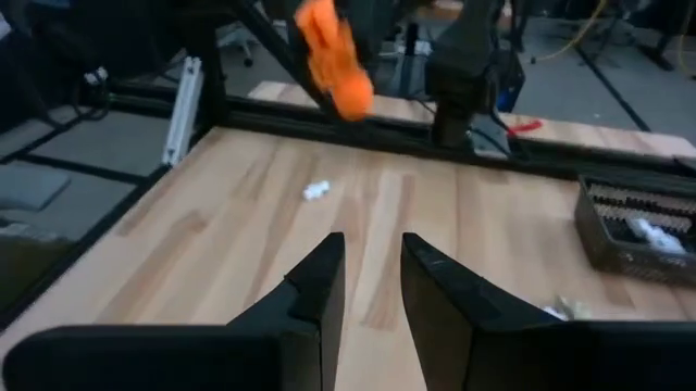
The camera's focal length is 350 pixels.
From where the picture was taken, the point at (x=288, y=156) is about 51 cm away.
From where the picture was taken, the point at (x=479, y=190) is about 47 cm away.
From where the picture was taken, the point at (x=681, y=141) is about 59 cm away.
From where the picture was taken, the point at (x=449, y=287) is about 7 cm away.
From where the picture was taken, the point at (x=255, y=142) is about 53 cm away.
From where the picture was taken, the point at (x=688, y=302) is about 34 cm away.
